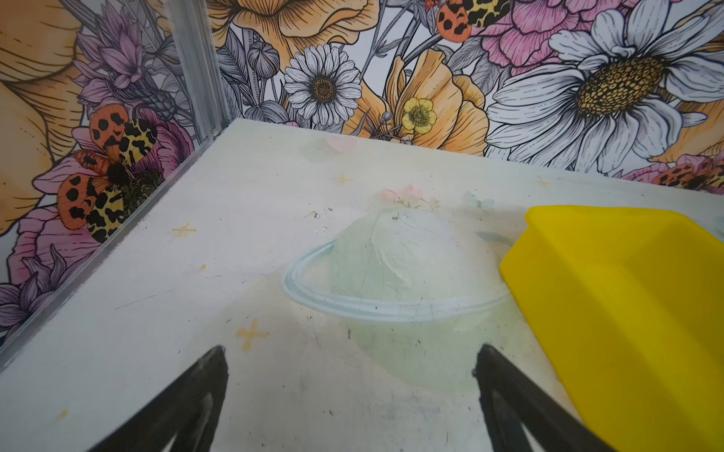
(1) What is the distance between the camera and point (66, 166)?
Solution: approximately 9.8 inches
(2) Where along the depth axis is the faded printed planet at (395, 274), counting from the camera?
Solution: approximately 10.3 inches
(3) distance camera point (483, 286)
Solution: approximately 10.3 inches
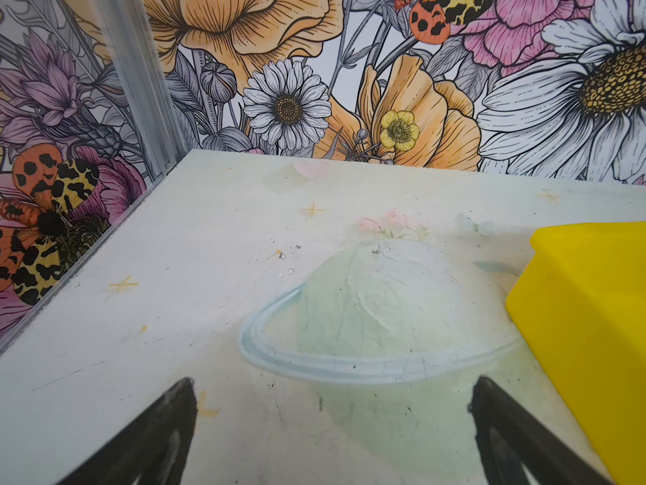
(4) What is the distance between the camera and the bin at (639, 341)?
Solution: approximately 5.5 inches
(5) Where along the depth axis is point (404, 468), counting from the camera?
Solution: approximately 6.6 inches
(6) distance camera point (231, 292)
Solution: approximately 10.2 inches
